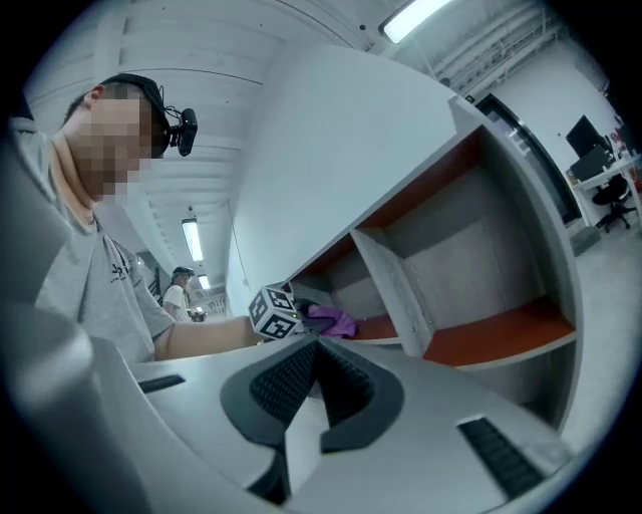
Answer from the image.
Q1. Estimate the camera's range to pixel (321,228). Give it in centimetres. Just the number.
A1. 54.6

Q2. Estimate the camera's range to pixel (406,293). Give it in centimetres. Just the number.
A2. 26.6

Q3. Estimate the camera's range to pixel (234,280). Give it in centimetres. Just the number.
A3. 228.7

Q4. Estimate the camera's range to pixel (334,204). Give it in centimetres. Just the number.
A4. 48.3

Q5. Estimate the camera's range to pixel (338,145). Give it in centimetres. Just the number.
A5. 42.4

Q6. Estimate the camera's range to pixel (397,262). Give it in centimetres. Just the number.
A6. 29.6

